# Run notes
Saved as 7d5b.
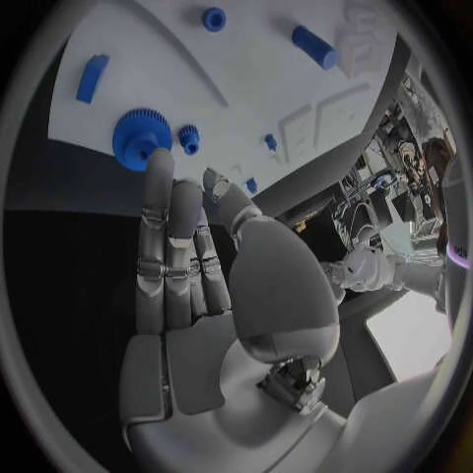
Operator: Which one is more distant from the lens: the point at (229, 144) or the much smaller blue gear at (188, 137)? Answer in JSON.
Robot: {"value": "point at (229, 144)"}
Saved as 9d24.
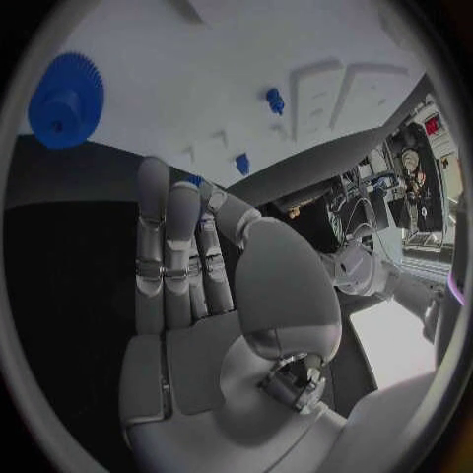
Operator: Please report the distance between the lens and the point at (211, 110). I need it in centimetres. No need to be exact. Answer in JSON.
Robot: {"value_cm": 10}
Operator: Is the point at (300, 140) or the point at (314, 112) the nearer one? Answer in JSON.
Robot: {"value": "point at (314, 112)"}
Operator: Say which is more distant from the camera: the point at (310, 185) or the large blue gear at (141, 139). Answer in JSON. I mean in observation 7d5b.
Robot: {"value": "point at (310, 185)"}
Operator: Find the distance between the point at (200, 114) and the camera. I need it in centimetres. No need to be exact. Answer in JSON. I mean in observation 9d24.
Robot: {"value_cm": 10}
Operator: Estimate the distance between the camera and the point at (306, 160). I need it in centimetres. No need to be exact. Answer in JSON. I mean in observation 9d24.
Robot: {"value_cm": 27}
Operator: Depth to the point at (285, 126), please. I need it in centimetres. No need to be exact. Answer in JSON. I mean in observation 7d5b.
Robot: {"value_cm": 16}
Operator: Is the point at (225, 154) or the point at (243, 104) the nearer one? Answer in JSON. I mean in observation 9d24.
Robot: {"value": "point at (243, 104)"}
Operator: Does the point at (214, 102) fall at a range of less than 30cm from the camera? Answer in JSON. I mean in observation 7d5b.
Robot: {"value": true}
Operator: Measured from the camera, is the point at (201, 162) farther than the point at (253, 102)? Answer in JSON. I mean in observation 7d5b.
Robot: {"value": true}
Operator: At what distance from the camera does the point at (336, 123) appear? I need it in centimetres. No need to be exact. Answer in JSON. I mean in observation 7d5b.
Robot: {"value_cm": 17}
